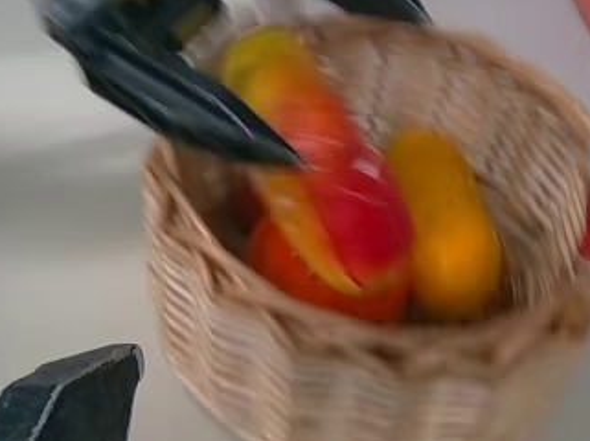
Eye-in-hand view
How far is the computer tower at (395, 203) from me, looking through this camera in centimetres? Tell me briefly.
I don't see a computer tower.
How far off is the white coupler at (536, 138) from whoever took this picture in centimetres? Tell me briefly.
I can't spot any white coupler.
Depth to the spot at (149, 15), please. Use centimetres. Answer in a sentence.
The estimated depth of the spot at (149, 15) from the camera is 22.8 cm.
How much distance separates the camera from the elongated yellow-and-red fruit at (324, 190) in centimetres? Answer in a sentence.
By my estimate, the elongated yellow-and-red fruit at (324, 190) is 24.6 cm from the camera.
